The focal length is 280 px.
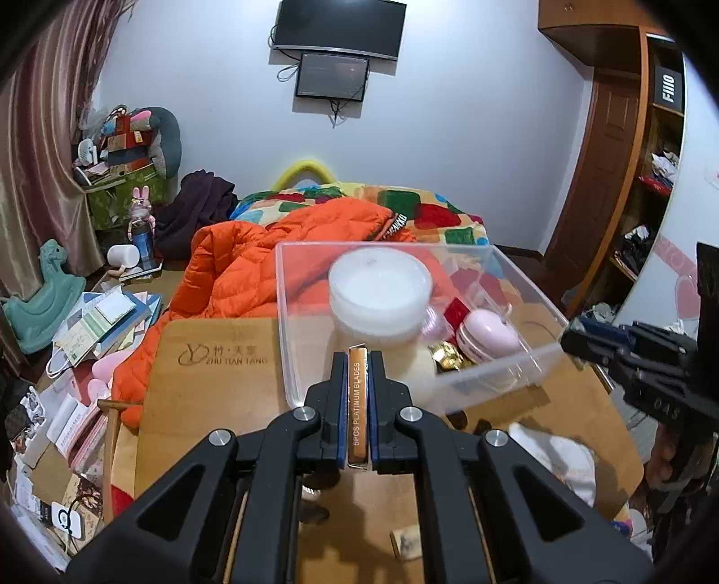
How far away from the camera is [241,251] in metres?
0.400

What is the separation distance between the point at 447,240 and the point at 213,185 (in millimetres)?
863

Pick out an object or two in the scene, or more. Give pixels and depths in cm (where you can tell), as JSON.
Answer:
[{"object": "clear plastic bin", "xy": [494, 373]}, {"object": "wooden desk", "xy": [212, 395], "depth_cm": 18.9}]

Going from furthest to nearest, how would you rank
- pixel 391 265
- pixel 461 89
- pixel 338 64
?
pixel 461 89, pixel 338 64, pixel 391 265

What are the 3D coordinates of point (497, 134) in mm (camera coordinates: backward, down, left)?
(-1593, -1132, -997)

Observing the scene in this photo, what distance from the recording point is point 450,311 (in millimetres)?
279

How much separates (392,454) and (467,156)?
2048 mm

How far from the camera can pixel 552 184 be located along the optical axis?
6.141ft

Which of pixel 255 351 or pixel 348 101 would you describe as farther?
pixel 348 101

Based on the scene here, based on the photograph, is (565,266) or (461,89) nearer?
(461,89)

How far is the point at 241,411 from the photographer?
0.608 feet

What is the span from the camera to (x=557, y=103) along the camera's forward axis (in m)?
1.410

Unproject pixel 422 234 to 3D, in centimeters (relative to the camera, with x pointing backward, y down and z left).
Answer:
(-84.1, -17.3, -19.5)

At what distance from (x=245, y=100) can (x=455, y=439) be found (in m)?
1.834

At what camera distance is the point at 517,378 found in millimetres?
206

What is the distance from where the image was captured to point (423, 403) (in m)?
0.174

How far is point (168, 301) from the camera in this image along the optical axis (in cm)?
66.4

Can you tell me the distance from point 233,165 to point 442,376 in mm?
1807
